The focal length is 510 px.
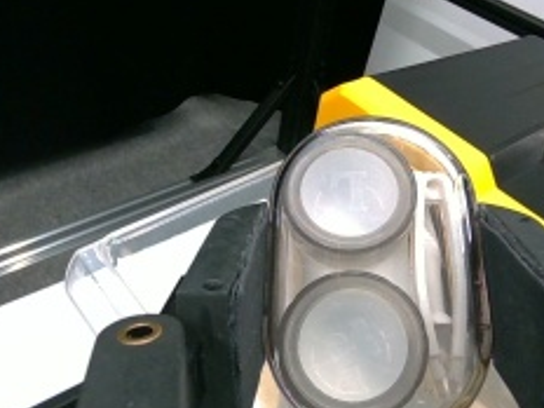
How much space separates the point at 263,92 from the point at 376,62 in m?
0.442

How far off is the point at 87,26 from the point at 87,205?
46.9cm

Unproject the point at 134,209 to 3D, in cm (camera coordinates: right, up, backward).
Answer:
(-37.1, -1.7, -145.4)

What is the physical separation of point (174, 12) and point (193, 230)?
4.452 ft

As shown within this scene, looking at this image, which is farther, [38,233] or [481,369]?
[38,233]

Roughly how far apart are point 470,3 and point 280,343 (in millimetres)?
1130

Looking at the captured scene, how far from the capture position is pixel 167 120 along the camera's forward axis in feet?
5.841

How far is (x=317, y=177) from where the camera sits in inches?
3.95

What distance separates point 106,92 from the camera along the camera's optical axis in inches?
56.91

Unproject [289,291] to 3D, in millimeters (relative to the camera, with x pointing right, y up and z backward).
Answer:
(4, -17, -96)

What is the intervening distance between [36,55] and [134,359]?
1354 millimetres

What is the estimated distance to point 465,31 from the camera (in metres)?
1.326

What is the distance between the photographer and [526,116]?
191mm

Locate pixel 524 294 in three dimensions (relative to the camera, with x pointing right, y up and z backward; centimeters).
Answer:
(4.0, -1.4, -7.7)

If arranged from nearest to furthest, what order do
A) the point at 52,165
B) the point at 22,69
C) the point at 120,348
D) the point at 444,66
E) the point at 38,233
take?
the point at 120,348 → the point at 444,66 → the point at 22,69 → the point at 38,233 → the point at 52,165

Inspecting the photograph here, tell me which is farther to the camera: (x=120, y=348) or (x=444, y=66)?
(x=444, y=66)

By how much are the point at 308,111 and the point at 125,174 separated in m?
0.580

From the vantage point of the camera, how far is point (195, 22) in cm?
146.3

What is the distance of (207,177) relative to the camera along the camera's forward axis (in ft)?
5.174

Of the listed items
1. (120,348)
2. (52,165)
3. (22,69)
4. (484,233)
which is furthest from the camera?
(52,165)

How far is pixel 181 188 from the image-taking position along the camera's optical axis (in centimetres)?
152.7

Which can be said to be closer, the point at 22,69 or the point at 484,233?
the point at 484,233

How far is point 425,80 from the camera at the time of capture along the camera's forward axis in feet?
0.665
